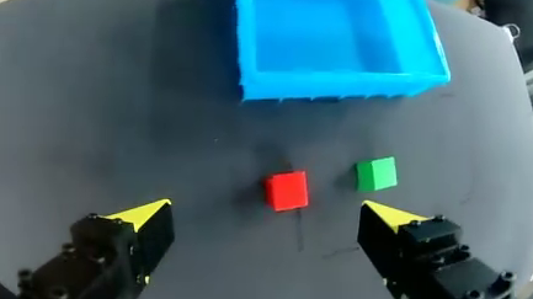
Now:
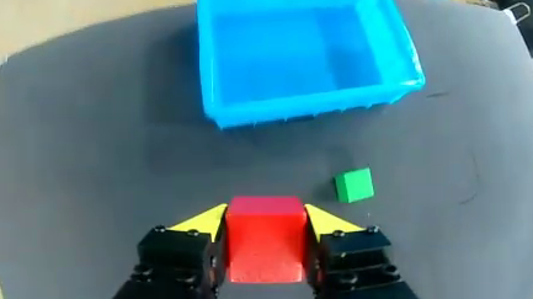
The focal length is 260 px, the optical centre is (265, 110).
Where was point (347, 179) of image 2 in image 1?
[374, 166]
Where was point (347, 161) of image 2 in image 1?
[367, 149]
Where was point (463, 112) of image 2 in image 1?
[467, 114]
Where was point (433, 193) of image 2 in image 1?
[441, 188]
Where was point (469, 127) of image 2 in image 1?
[471, 129]
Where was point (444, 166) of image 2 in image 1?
[451, 163]
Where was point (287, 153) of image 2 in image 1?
[311, 134]
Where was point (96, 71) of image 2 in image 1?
[97, 26]
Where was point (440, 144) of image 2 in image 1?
[447, 141]
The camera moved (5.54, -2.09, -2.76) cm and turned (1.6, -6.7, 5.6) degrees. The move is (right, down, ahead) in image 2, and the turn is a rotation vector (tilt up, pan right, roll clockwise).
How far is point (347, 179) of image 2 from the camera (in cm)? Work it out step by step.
Match in image 1: (374, 166)
Lens distortion: too large to triangulate
Depth by eye ≈ 24.5 cm
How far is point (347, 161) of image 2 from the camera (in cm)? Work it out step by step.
Match in image 1: (367, 149)
Lens distortion: too large to triangulate
Depth by eye ≈ 28.0 cm
